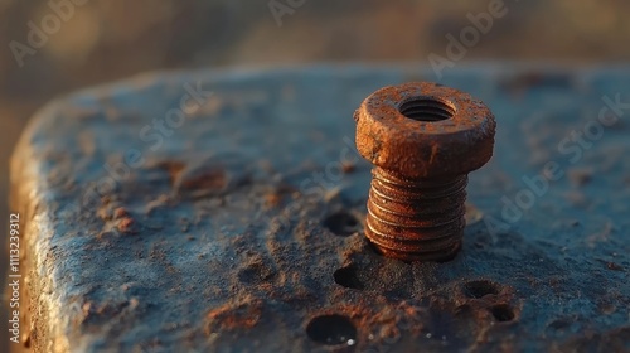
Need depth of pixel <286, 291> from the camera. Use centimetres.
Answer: 19 cm.
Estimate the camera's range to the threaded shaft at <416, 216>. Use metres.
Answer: 0.19 m.
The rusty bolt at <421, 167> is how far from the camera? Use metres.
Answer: 0.18 m.
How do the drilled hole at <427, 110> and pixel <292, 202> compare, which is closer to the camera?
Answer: The drilled hole at <427, 110>.
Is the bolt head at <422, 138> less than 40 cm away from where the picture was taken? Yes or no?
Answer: Yes.
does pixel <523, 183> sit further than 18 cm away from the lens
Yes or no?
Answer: Yes.
